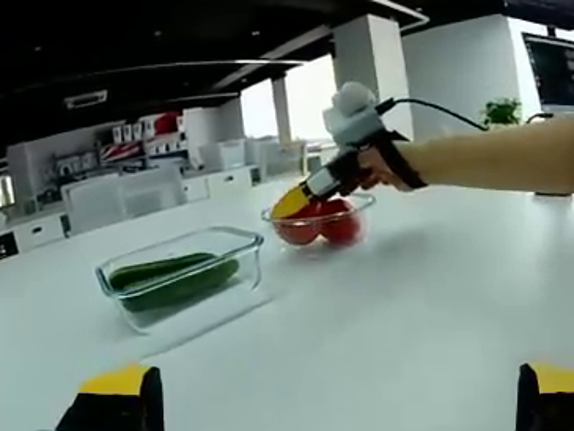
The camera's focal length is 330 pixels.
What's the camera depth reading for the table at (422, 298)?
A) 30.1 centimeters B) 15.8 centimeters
A
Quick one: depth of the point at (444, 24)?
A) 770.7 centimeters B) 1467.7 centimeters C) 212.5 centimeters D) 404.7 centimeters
D
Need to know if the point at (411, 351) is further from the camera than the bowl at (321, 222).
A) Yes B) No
B
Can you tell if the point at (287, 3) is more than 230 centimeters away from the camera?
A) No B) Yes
B
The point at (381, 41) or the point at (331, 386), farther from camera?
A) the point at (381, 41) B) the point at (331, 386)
A
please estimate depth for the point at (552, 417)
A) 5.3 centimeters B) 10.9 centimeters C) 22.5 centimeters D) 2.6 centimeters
A
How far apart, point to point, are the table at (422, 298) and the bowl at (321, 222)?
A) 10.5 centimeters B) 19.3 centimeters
B
